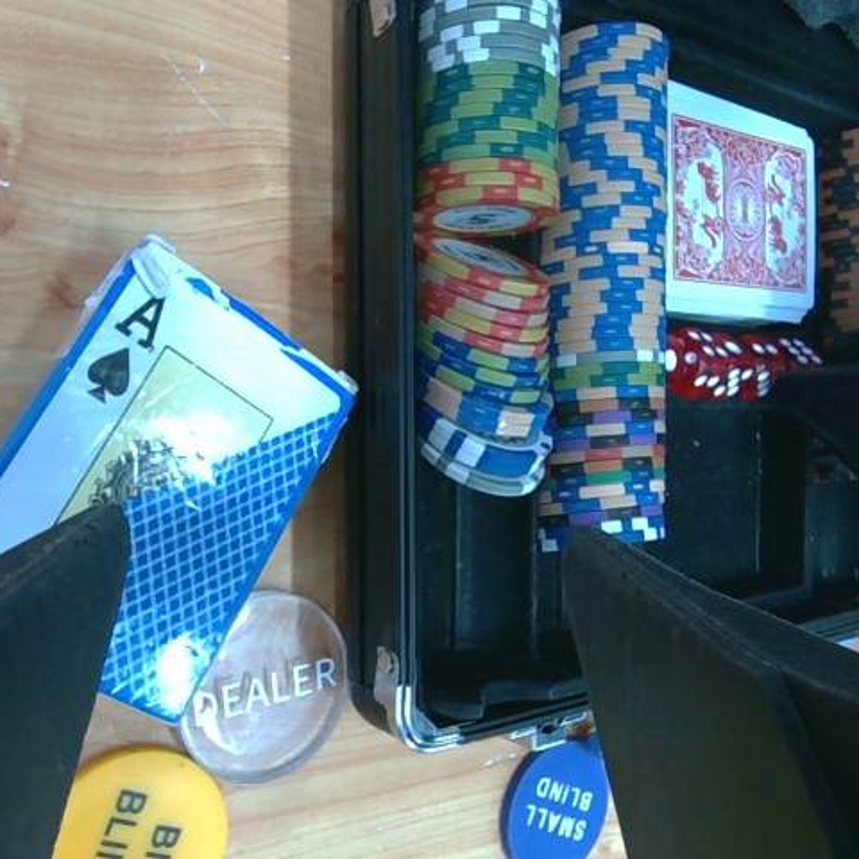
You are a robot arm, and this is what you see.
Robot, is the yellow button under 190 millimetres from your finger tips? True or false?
true
